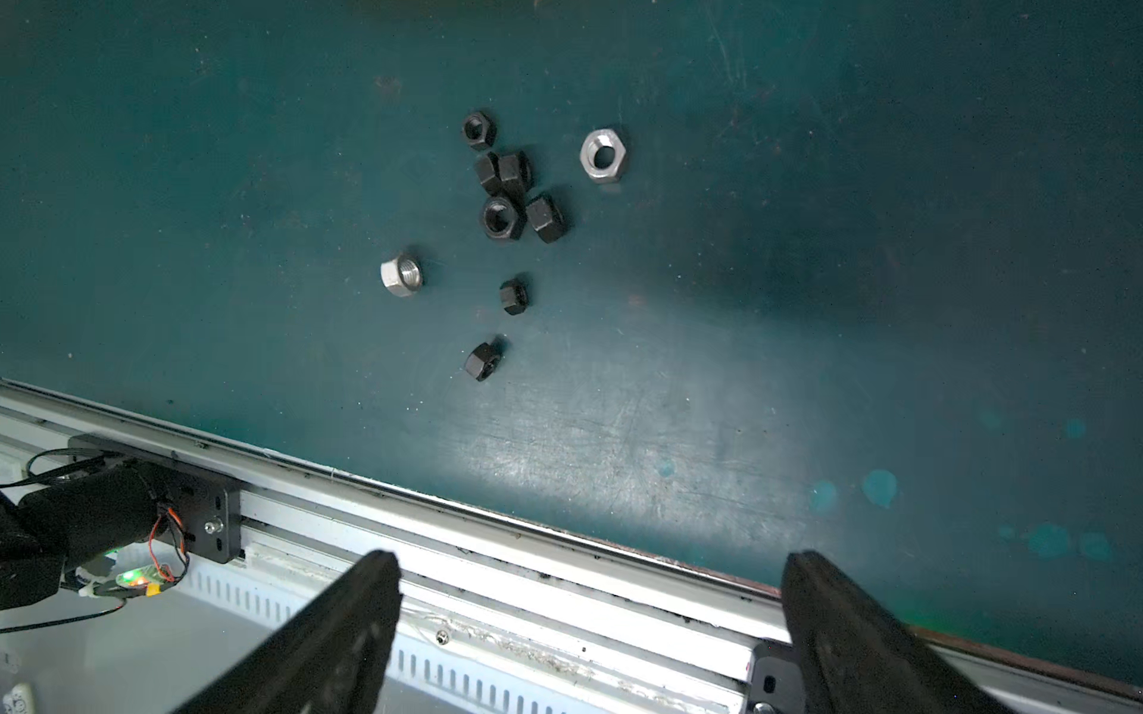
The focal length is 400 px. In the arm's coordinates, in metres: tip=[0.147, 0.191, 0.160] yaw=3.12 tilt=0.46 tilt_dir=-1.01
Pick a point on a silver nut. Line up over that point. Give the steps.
Silver nut: at (605, 172)
Where the gripper would land: (651, 418)
Gap right in the picture ≈ -0.028 m
Gap up in the picture ≈ 0.134 m
Picture right, in the arm's axes = (cos(yaw), sin(yaw)) = (cos(3.12), sin(3.12)) = (-1.000, 0.022)
Picture up, in the arm's axes = (-sin(yaw), cos(yaw)) = (-0.022, -1.000)
Move = gap right * picture right + gap up * picture up = -0.028 * (-1.000, 0.022) + 0.134 * (-0.022, -1.000) = (0.025, -0.135) m
Target = tip + move = (0.147, 0.191) + (0.025, -0.135) = (0.172, 0.056) m
Length of the move = sqrt(0.025^2 + (-0.135)^2) = 0.137 m
Lined up before the move (within 0.02 m)? 0.137 >= 0.02, so no
